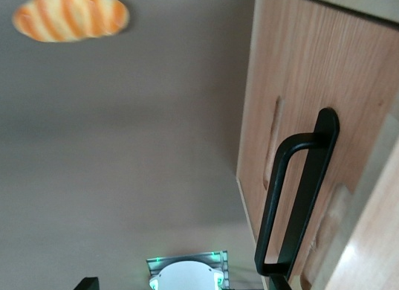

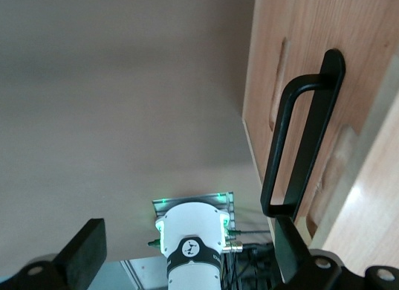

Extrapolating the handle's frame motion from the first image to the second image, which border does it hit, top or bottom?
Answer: Top.
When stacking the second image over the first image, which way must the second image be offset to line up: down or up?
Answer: Down.
